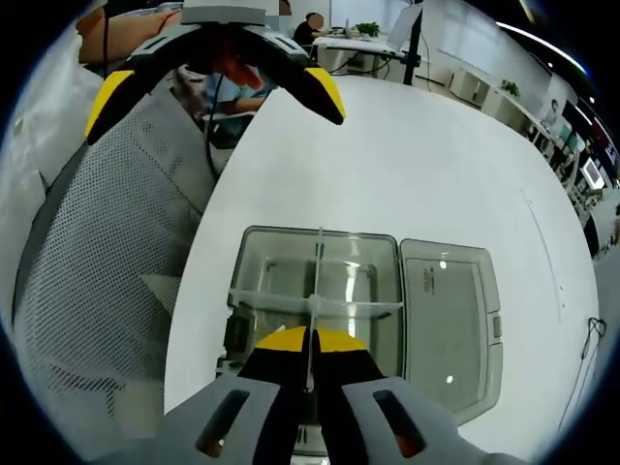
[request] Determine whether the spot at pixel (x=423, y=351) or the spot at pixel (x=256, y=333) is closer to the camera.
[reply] spot at pixel (x=423, y=351)
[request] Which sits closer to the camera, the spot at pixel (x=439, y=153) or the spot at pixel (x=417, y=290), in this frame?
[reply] spot at pixel (x=417, y=290)
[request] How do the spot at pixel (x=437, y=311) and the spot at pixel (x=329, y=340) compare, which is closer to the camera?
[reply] spot at pixel (x=329, y=340)
